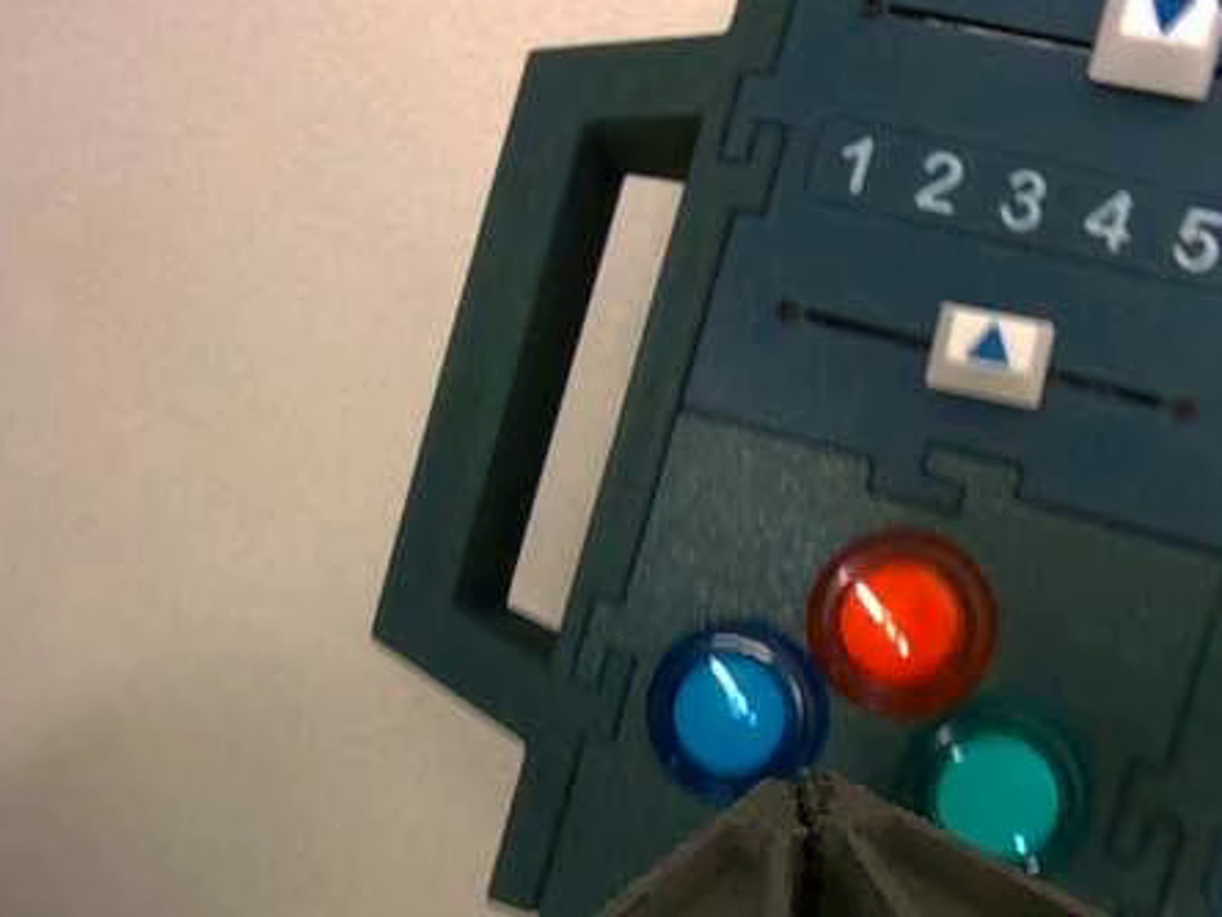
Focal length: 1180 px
> Depth to the blue button at (733, 706), please. In inches, please. Round it. Use a full sentence.
The distance between the lens and the blue button at (733, 706) is 8 inches.
